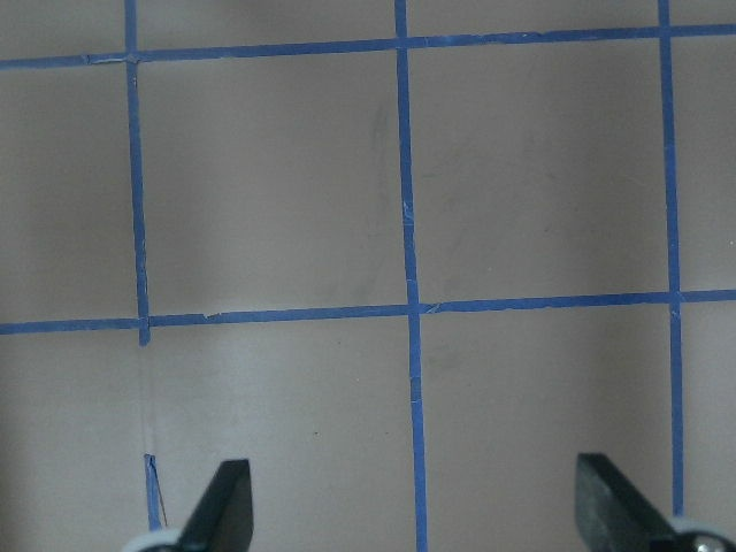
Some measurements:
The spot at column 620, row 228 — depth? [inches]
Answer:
19.1 inches
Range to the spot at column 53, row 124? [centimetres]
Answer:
48.2 centimetres
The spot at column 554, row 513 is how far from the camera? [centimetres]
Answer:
49.5 centimetres
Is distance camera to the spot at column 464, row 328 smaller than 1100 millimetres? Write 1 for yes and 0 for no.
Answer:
1
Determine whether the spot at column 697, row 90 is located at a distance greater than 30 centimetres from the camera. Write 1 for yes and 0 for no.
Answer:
1
